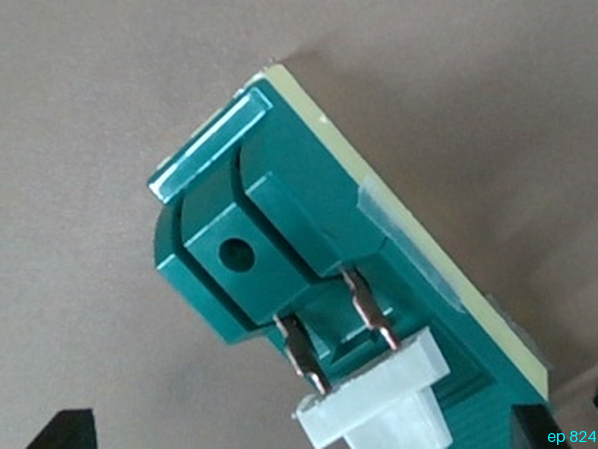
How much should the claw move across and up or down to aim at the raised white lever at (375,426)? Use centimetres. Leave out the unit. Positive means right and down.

1.6, 0.2

